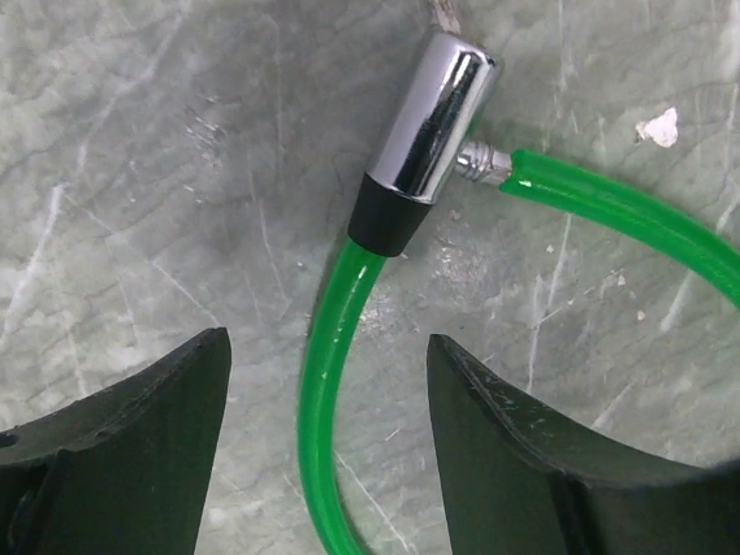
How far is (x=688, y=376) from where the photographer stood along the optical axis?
0.20m

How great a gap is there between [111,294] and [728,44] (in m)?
0.19

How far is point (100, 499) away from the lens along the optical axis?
7.3 cm

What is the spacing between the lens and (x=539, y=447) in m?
0.08

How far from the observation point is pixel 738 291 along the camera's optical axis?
0.17 metres

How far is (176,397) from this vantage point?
103 millimetres

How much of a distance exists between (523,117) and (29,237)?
0.15 meters

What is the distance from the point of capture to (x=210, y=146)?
15.7cm

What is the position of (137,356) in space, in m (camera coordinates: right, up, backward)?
(-0.078, -0.027, -0.185)

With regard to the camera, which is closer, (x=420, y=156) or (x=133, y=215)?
(x=420, y=156)

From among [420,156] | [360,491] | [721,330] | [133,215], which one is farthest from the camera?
[360,491]

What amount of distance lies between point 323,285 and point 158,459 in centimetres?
9.2

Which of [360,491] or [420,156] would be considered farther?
[360,491]

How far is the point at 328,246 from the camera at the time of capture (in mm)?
173

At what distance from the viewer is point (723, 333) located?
0.20 m

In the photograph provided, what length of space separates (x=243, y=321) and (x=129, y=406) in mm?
92

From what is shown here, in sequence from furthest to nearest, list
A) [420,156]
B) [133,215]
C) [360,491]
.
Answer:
[360,491]
[133,215]
[420,156]

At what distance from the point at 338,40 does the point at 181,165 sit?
5.6cm

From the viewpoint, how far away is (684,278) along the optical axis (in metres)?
0.18

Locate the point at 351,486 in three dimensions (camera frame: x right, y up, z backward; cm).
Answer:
(-0.7, -8.1, -21.5)

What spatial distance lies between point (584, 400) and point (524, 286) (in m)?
0.05

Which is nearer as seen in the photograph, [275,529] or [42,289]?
[42,289]

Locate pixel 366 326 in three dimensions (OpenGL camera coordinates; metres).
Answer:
(-0.002, -0.016, -0.186)
